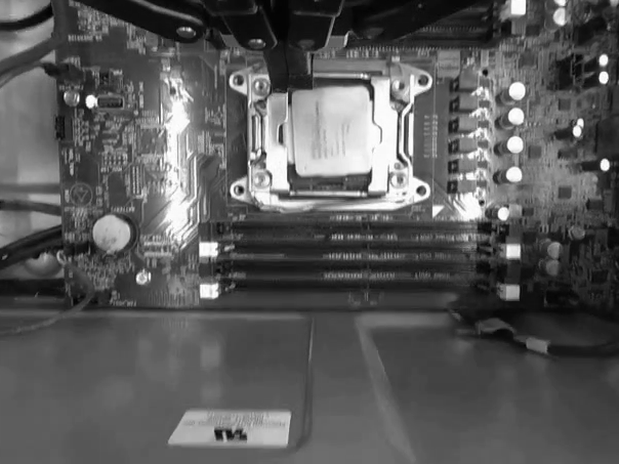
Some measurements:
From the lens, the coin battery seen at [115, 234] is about 21 centimeters away.
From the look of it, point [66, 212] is 22 centimeters from the camera.
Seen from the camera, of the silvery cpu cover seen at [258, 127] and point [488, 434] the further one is the silvery cpu cover seen at [258, 127].
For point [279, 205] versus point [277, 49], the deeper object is point [279, 205].
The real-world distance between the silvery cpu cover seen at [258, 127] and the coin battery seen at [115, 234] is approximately 9 centimeters.
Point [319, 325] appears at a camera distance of 20 centimeters.
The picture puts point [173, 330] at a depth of 19 centimeters.
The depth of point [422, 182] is 21 centimeters.
